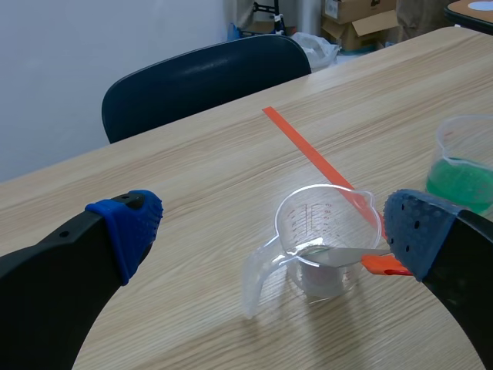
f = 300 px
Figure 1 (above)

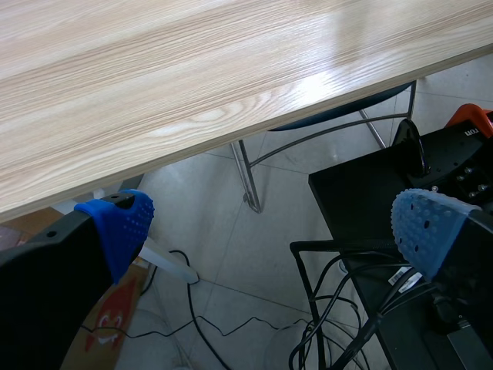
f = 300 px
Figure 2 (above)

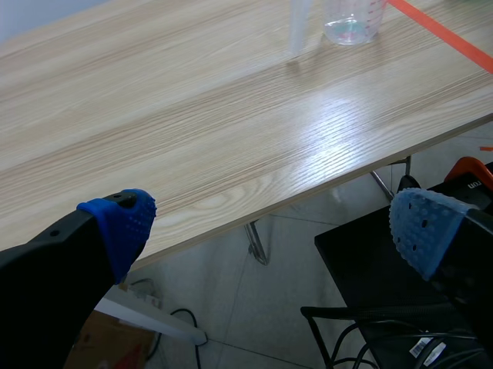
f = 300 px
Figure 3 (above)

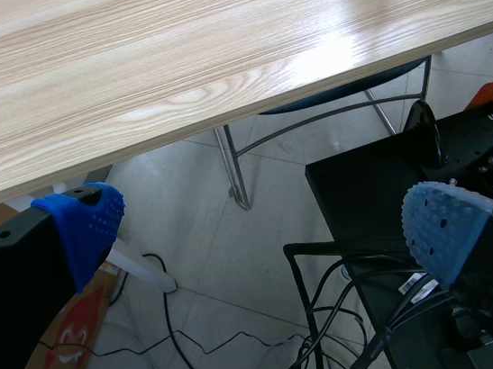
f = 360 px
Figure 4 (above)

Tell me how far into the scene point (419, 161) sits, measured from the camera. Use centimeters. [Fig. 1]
42.5

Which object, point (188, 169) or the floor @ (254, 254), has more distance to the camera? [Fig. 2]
point (188, 169)

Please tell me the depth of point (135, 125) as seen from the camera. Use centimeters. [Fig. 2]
32.5

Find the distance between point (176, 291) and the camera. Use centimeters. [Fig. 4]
96.9

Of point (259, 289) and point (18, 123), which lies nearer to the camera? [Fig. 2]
point (18, 123)

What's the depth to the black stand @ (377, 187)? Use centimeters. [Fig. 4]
50.9

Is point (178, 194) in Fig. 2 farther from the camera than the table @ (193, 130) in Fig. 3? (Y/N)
Y.

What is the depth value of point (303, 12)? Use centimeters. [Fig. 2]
36.6

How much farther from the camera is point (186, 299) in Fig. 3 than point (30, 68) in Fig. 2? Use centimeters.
61.3

